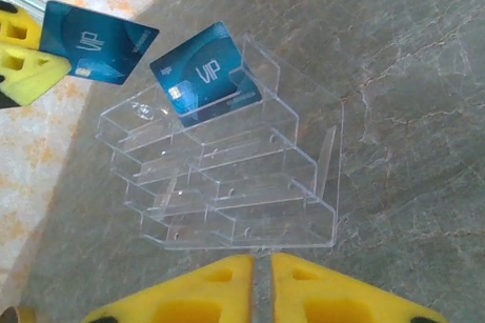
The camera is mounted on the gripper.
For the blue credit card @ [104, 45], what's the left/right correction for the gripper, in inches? 3.4 in left
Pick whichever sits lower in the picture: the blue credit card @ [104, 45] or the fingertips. the fingertips
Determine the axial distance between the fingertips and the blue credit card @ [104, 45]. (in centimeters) about 15.3 cm
